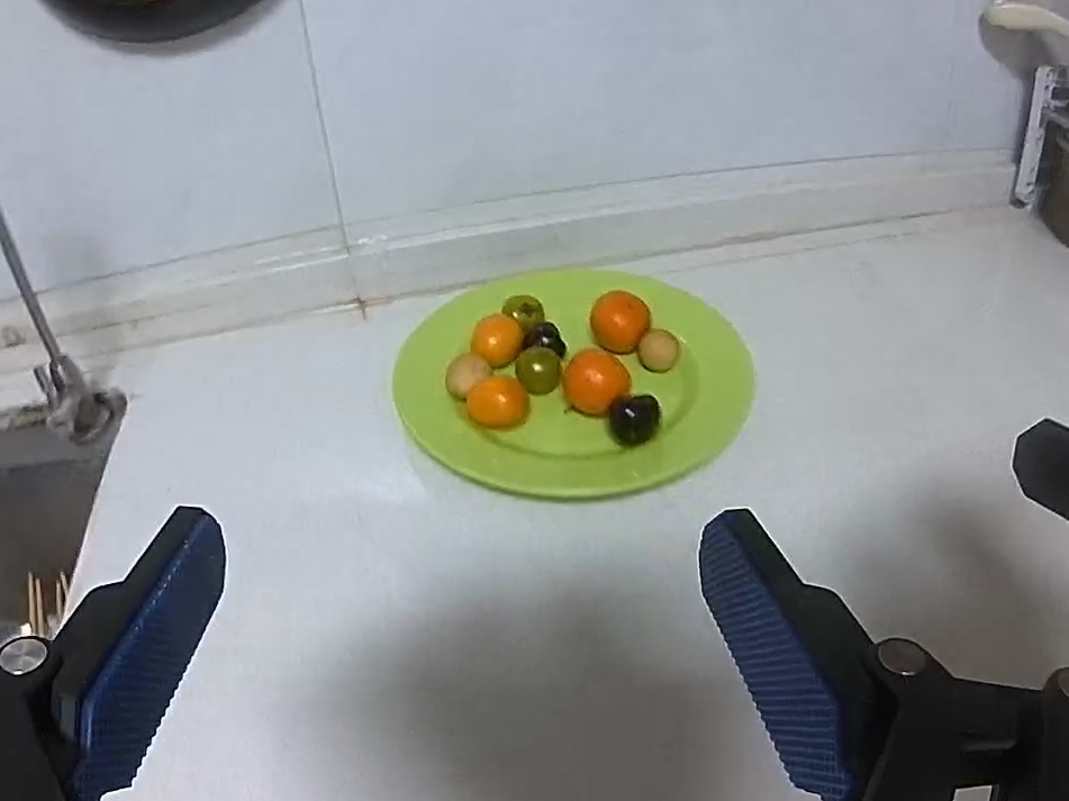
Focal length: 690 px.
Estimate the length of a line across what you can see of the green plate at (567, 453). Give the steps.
Actual span ≈ 21.7 cm
Edges: (392, 384), (752, 384)
Span in the image = 752 - 392 = 360 px
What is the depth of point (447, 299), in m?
0.536
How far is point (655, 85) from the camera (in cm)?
49.3
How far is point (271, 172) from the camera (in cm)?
48.6
